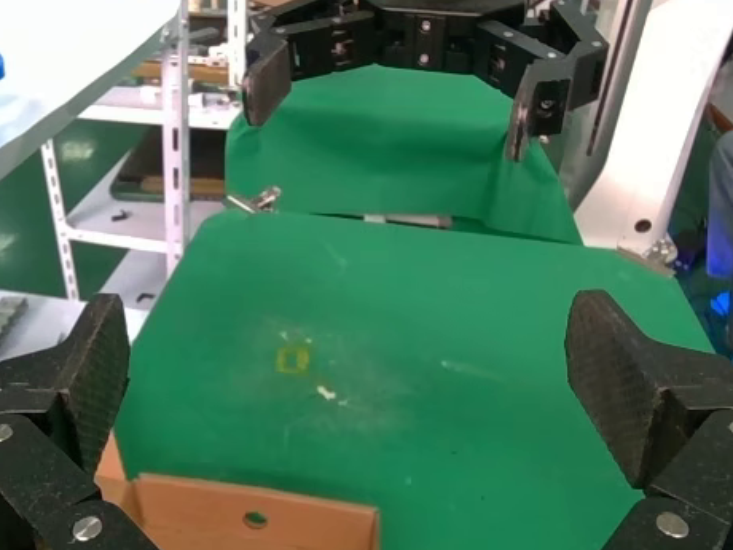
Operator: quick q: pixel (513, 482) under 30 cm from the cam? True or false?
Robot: False
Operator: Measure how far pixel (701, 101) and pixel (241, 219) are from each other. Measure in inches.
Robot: 54.8 in
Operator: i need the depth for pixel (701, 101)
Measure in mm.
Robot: 1805 mm
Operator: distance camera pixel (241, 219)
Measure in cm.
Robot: 90.1 cm
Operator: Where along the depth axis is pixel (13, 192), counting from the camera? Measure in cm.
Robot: 236.1 cm
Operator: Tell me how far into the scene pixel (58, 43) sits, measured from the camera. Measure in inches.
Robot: 22.7 in
